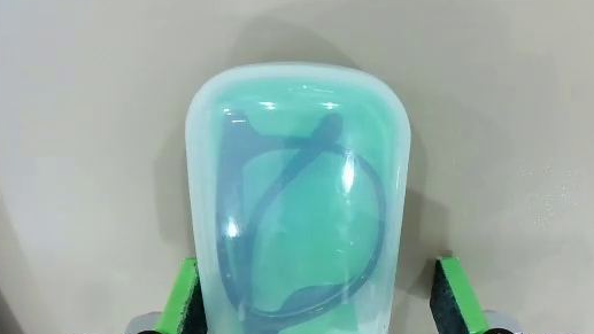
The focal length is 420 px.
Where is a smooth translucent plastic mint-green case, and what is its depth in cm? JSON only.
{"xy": [298, 146], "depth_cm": 11.0}
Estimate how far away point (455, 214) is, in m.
0.15
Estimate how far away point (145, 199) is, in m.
0.14
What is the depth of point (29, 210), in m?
0.14
